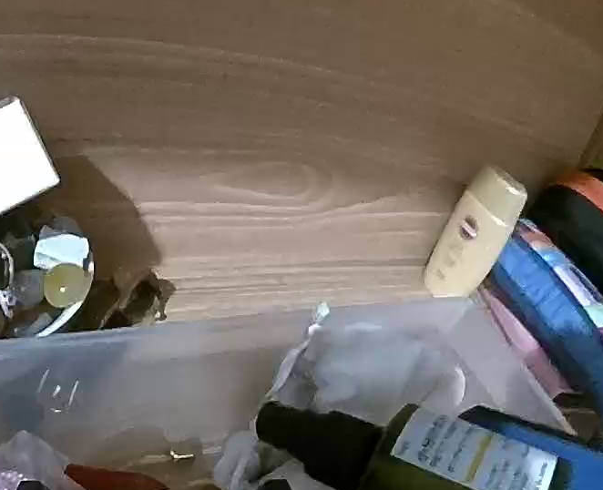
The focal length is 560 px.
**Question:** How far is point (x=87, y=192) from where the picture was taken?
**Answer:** The camera is 26.3 centimetres from point (x=87, y=192).

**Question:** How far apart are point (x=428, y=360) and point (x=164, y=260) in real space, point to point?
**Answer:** 17.1 centimetres

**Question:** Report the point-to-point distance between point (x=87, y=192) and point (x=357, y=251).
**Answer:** It's about 19.1 centimetres.

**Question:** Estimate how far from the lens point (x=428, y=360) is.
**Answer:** About 19.5 centimetres from the camera.

